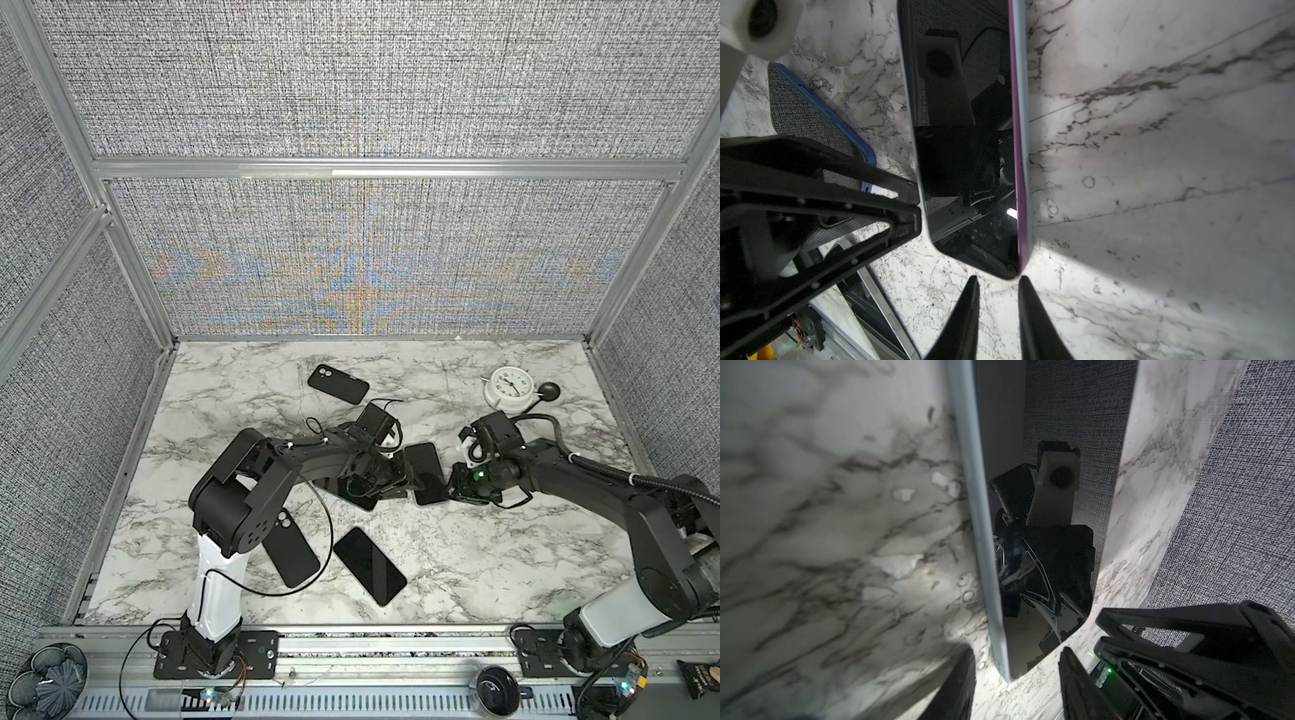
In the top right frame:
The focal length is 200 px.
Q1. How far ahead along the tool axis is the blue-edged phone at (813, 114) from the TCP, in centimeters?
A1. 12cm.

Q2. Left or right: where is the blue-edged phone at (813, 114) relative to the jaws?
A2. Left.

